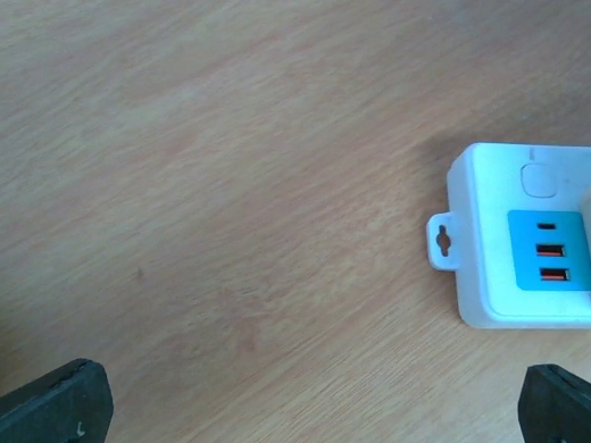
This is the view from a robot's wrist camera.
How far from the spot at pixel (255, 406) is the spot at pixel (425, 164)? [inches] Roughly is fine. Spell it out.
Five inches.
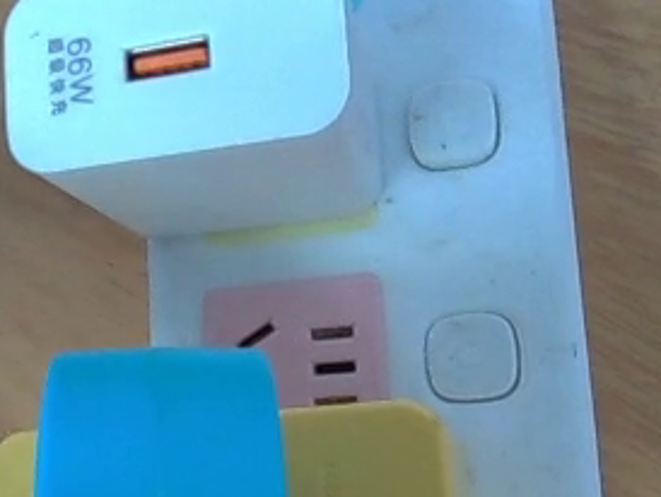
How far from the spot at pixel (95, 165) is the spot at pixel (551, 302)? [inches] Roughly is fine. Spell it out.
Three inches.
